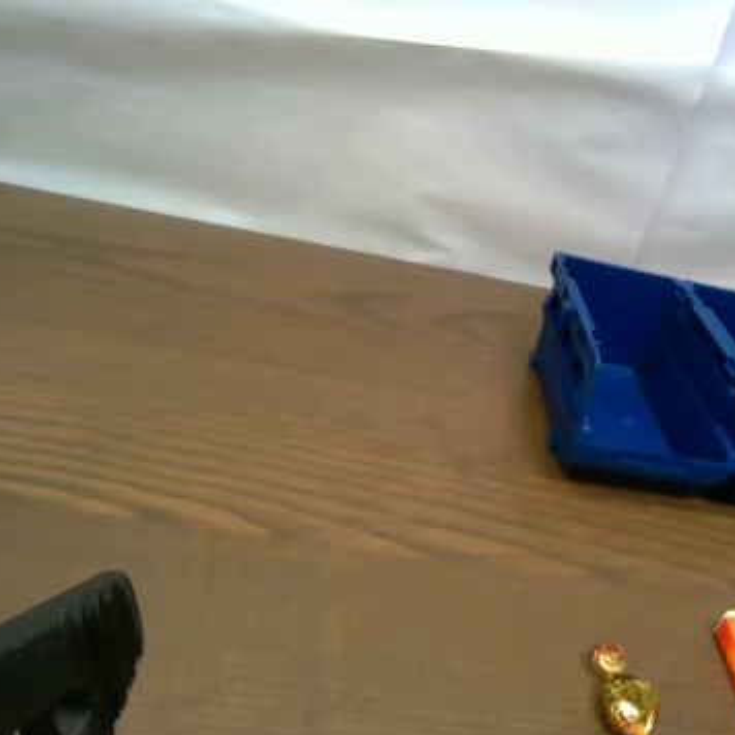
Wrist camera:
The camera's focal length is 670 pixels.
In a 1x2 grid whose cells are indexed by increasing x, which cell contains the gold-wrapped candy located at (630, 702), column 0 or column 1?
Column 1
Relative to the gripper, which way, left or right in the camera view, is the gold-wrapped candy located at (630, 702)'s sideways misalignment?
Right
